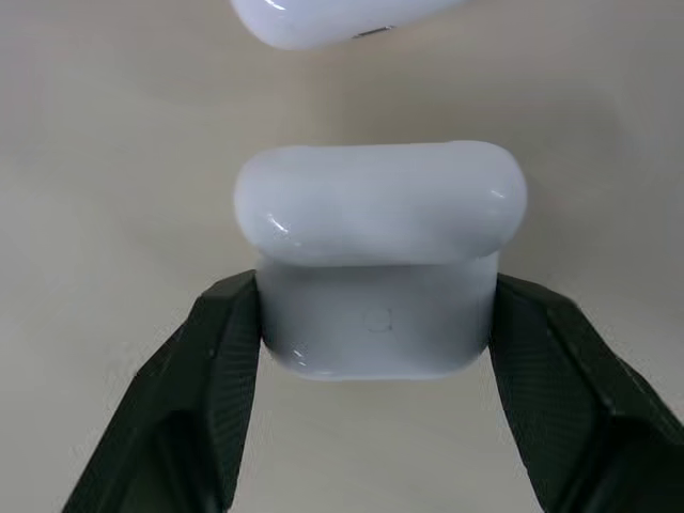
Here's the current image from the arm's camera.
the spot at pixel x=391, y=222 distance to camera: 7.1 cm
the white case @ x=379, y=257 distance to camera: 7.5 cm
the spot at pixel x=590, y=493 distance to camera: 6.3 cm
